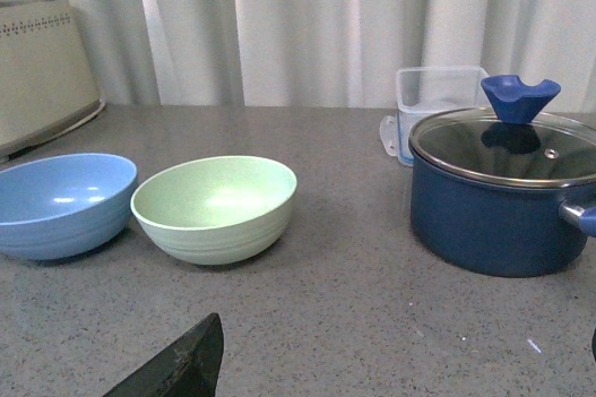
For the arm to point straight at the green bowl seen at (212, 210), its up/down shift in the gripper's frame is 13.0 centimetres down.
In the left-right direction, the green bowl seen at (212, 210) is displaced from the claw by 15.0 centimetres left.
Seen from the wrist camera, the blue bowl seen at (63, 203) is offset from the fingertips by 29.6 centimetres left.
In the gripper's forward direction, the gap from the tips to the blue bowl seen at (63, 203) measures 30.5 centimetres.
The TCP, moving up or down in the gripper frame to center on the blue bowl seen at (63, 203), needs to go 12.7 centimetres down.
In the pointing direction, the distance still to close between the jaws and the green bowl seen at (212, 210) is 29.5 centimetres.
